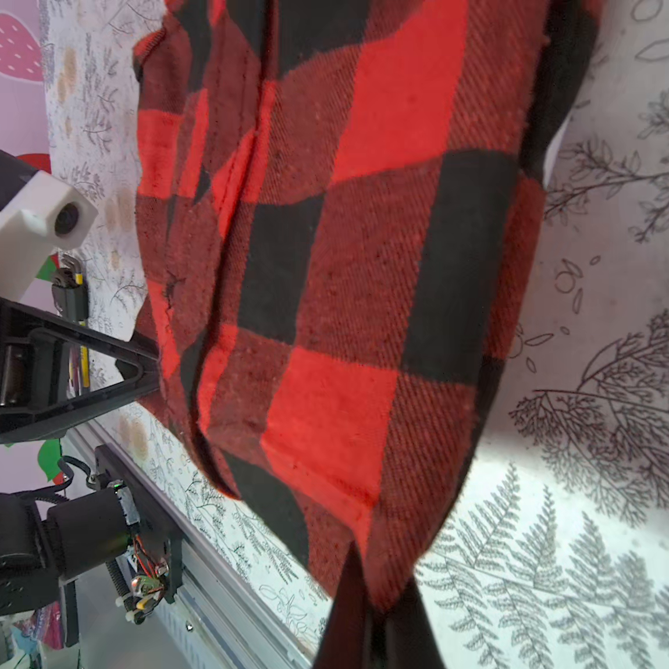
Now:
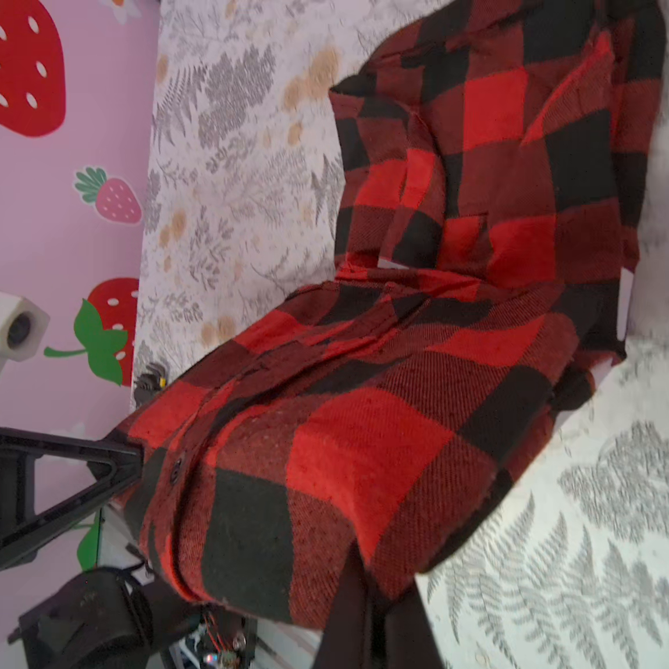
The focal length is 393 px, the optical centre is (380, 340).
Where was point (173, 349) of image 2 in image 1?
[85, 238]
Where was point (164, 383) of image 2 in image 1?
[82, 279]
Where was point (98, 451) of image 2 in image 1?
moved
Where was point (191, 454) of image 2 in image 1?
moved
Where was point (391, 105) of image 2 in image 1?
out of view
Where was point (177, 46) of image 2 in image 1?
out of view
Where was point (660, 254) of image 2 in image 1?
out of view
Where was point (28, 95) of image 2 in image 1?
out of view
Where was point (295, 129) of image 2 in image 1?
out of view
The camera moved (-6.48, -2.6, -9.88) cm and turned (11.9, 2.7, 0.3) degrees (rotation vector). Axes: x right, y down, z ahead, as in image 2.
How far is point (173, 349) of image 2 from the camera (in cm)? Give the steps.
In image 1: (85, 238)
Lens distortion: small
Corrected for the turn = (85, 238) rotated by (-11.9, -2.7, -0.3) degrees = (65, 321)
Shift in x = 65 - 173 = -108 px
Pixels from centre = 65 - 380 = -315 px
Depth = (focal length * move right - pixels from centre * move ahead) / shift = (393 * (-6.48) - (-315) * (-9.88)) / (-108) = (-2546.64 - 3112.2) / (-108) = -5658.84 / (-108) = 52.4 cm
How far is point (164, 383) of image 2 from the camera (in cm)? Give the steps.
In image 1: (82, 279)
Lens distortion: small
Corrected for the turn = (82, 279) rotated by (-11.9, -2.7, -0.3) degrees = (55, 362)
Shift in x = 55 - 164 = -109 px
Pixels from centre = 55 - 380 = -325 px
Depth = (focal length * move right - pixels from centre * move ahead) / shift = (393 * (-6.48) - (-325) * (-9.88)) / (-109) = (-2546.64 - 3211) / (-109) = -5757.64 / (-109) = 52.8 cm
